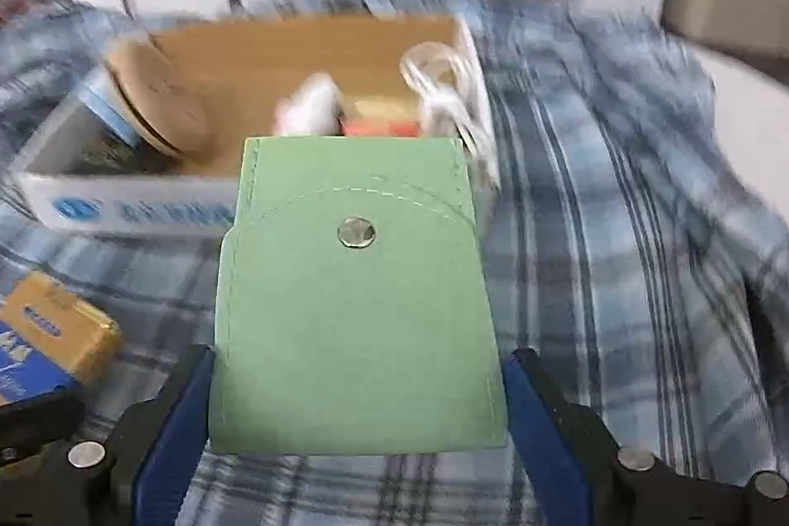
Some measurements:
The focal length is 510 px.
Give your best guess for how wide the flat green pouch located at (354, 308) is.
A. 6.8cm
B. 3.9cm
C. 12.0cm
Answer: A.
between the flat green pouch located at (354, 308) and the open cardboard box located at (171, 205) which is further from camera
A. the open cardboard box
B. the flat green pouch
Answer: A.
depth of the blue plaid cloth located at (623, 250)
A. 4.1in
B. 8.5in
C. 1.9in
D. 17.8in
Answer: B.
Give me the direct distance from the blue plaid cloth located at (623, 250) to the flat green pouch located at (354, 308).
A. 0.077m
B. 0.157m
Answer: B.
